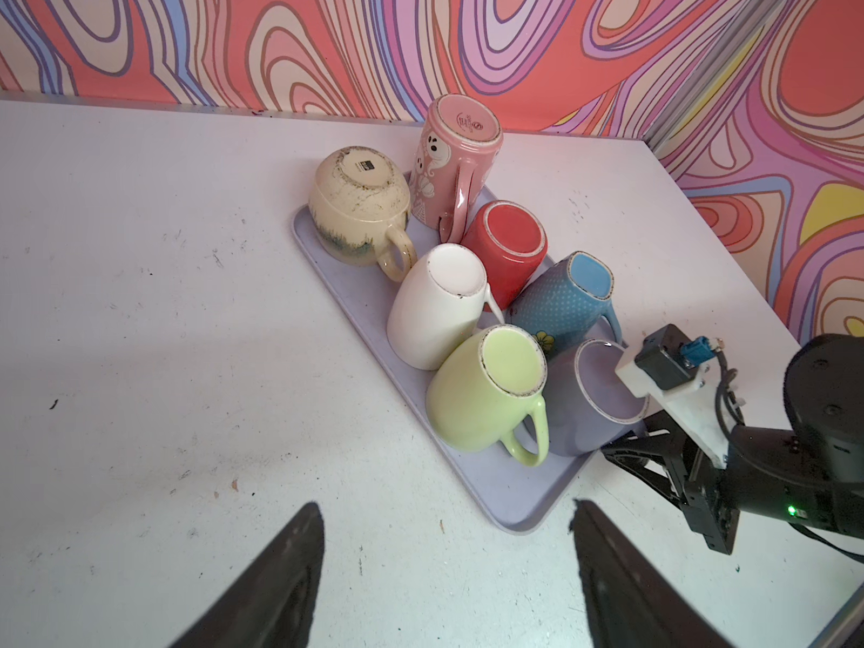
**Pushing it away from the image centre, which direction does the purple-grey mug go: left or right?**
right

**For the purple-grey mug to come late in a sideways sweep across the picture, which side should the sweep start on, left or right?**
left

